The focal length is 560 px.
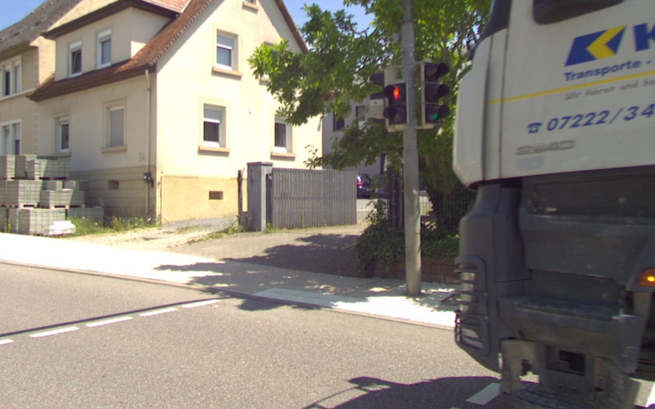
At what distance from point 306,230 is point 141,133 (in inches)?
254

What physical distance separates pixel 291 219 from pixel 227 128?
587 centimetres

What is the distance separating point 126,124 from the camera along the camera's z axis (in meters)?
18.3

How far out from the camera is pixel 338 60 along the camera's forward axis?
8928 mm

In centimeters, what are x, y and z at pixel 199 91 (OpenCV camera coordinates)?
(-432, -375, 1863)

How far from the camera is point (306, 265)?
34.6ft

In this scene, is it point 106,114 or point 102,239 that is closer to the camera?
point 102,239

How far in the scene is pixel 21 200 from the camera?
16900 mm

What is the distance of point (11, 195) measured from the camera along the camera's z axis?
55.5 ft

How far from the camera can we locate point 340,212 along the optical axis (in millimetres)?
17118

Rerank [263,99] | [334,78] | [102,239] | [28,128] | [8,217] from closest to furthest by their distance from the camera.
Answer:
[334,78] → [102,239] → [8,217] → [263,99] → [28,128]

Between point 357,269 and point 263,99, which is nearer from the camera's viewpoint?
point 357,269

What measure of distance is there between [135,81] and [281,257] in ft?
32.3

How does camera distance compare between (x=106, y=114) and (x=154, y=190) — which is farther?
(x=106, y=114)

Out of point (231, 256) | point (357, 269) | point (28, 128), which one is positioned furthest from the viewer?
point (28, 128)

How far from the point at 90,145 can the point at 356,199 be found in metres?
9.88

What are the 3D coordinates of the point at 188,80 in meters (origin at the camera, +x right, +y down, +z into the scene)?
(-4.62, -4.02, 18.27)

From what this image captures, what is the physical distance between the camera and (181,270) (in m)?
10.2

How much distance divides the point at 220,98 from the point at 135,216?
16.5 ft

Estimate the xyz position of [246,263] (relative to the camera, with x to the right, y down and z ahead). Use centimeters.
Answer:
(-158, 114, 1099)

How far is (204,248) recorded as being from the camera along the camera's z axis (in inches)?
512

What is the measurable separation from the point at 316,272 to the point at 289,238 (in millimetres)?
3863

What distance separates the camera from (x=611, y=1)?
8.40ft
